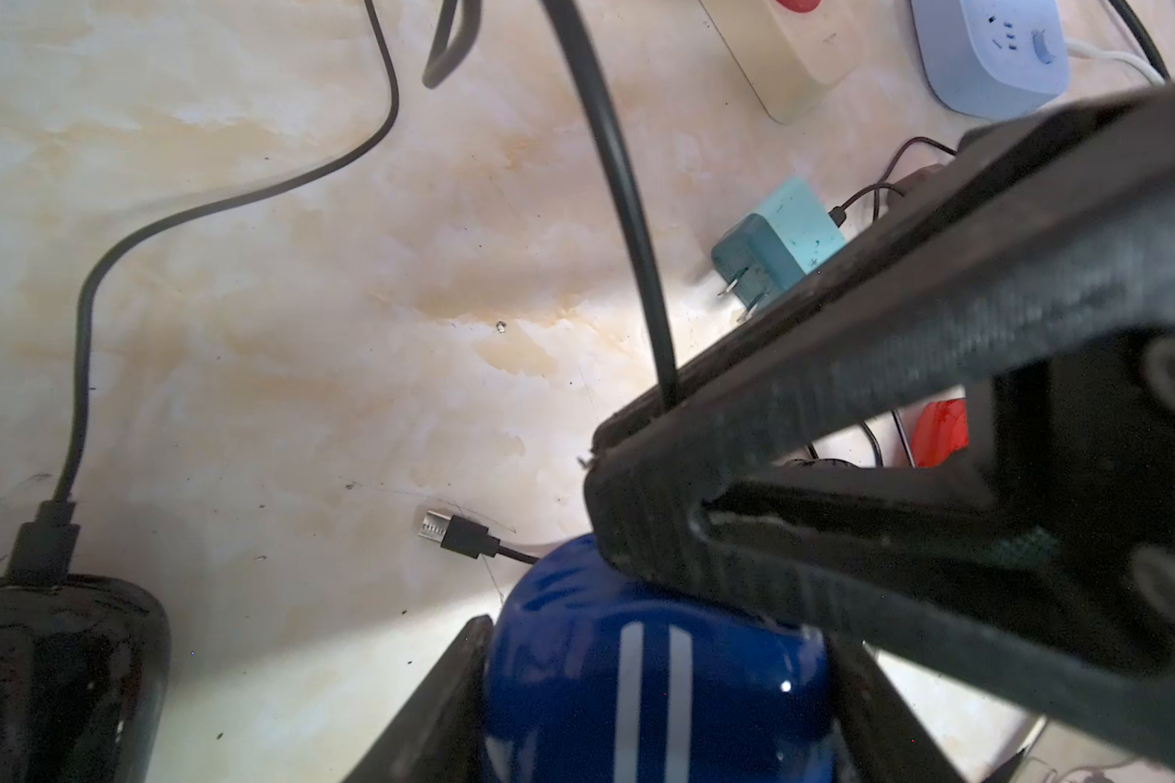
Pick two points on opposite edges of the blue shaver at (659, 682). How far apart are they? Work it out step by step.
True size ~ 4.9 cm
Opposite edges: (483, 682), (828, 682)
Size in pixels = 828 - 483 = 345 px
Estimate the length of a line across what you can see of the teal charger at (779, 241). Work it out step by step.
True size ~ 5.0 cm
Opposite edges: (727, 283), (823, 207)
Size in pixels = sqrt((823 - 727)**2 + (283 - 207)**2) = 122 px
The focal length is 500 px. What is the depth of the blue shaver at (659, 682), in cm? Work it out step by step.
Distance from the camera = focal length * true size / size in pixels = 500 * 4.9 / 345 = 7.1 cm
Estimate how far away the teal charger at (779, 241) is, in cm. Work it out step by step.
Distance from the camera = focal length * true size / size in pixels = 500 * 5.0 / 122 = 20.5 cm
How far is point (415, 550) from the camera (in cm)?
15.8
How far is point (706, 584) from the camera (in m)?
0.066
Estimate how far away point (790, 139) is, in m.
0.245
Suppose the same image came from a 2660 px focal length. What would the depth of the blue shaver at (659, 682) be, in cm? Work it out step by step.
Distance from the camera = focal length * true size / size in pixels = 2660 * 4.9 / 345 = 37.8 cm
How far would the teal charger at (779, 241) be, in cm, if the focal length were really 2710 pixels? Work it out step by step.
Distance from the camera = focal length * true size / size in pixels = 2710 * 5.0 / 122 = 111.1 cm
